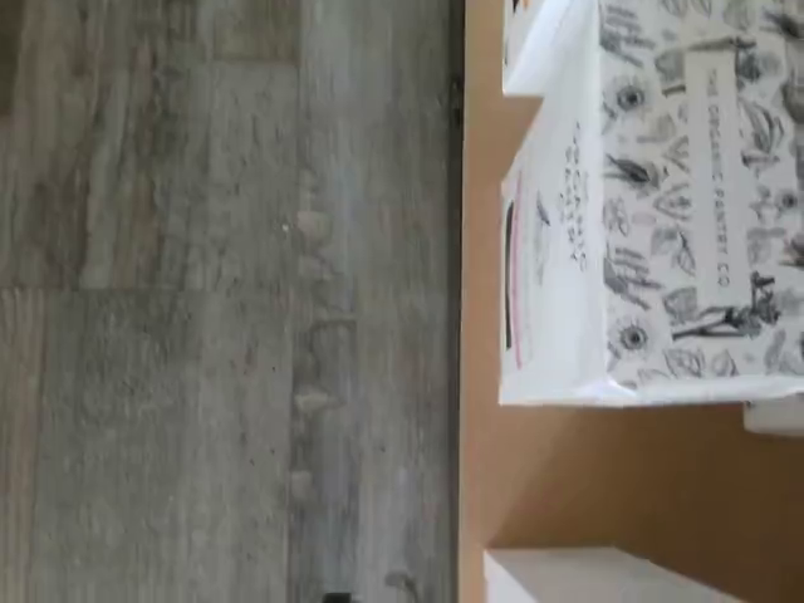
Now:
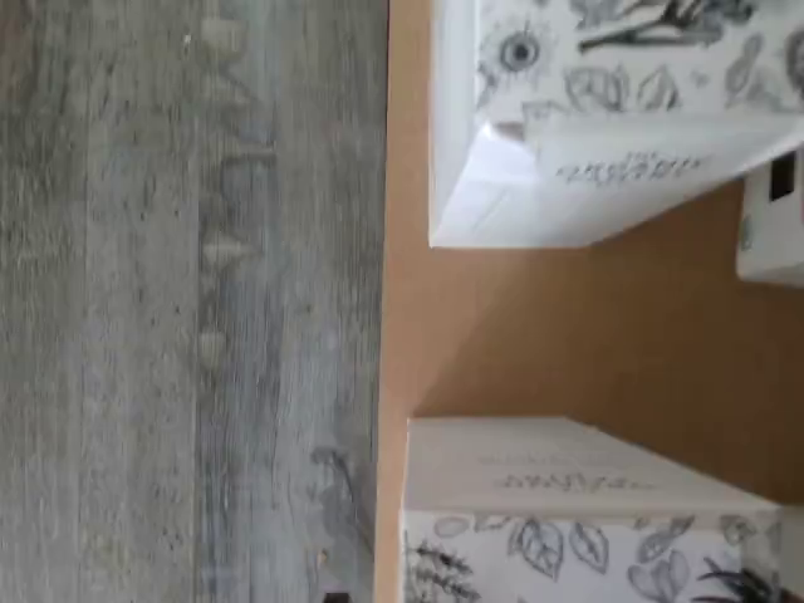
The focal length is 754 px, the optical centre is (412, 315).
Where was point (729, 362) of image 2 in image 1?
[743, 500]
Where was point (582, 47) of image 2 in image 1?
[674, 336]
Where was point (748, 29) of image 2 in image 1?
[776, 327]
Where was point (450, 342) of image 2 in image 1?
[517, 484]
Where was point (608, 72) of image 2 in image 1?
[691, 352]
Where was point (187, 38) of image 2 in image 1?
[285, 227]
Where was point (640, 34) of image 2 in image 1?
[710, 329]
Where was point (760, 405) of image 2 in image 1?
[770, 535]
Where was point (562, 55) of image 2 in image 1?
[661, 341]
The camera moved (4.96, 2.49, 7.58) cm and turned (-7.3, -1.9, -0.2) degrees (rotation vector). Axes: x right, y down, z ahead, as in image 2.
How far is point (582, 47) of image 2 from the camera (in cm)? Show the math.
In image 1: (674, 336)
Lens distortion: small
Corrected for the turn = (674, 336) rotated by (7.3, 1.9, 0.2) degrees = (704, 240)
Parallax in y = 240 - 47 = 193 px
Pixels from centre = 240 - 315 = -75 px
Depth = (focal length * move down - pixels from centre * move ahead) / parallax = (754 * 2.49 - (-75) * 7.58) / 193 = (1877.46 - (-568.5)) / 193 = 2445.96 / 193 = 12.7 cm
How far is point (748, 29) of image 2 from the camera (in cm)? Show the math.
In image 1: (776, 327)
Lens distortion: small
Corrected for the turn = (776, 327) rotated by (7.3, 1.9, 0.2) degrees = (810, 231)
Parallax in y = 231 - 29 = 202 px
Pixels from centre = 231 - 315 = -84 px
Depth = (focal length * move down - pixels from centre * move ahead) / parallax = (754 * 2.49 - (-84) * 7.58) / 202 = (1877.46 - (-636.72)) / 202 = 2514.18 / 202 = 12.4 cm
